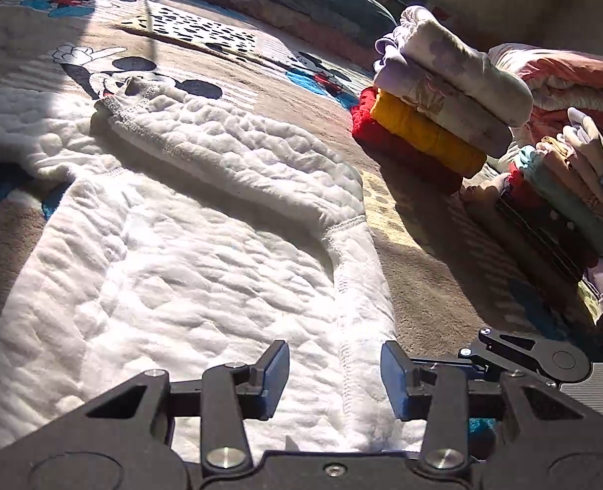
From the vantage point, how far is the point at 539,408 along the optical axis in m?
0.074

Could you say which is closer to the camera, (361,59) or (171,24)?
(171,24)

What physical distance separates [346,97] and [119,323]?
25.64 inches

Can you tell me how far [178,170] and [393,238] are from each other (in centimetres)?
21.9

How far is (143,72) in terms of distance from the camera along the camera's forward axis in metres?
0.419

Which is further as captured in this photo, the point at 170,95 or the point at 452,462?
the point at 170,95

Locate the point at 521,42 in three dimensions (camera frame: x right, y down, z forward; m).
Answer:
(1.181, -1.149, 1.555)

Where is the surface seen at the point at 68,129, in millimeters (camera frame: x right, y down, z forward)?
(-182, -90, 235)

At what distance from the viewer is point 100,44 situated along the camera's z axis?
0.448 meters

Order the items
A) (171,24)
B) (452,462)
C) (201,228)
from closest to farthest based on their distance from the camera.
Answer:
(452,462) < (201,228) < (171,24)

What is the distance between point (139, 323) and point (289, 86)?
20.68 inches

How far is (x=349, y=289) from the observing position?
253mm

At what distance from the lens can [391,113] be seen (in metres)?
0.492

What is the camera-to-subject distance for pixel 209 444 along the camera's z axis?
0.066 m

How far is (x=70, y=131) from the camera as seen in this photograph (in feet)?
0.771

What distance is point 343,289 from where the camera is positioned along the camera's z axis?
0.251 m

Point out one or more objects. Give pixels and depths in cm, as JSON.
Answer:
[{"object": "bed", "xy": [414, 262], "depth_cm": 35.2}]

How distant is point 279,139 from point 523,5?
203.3 centimetres
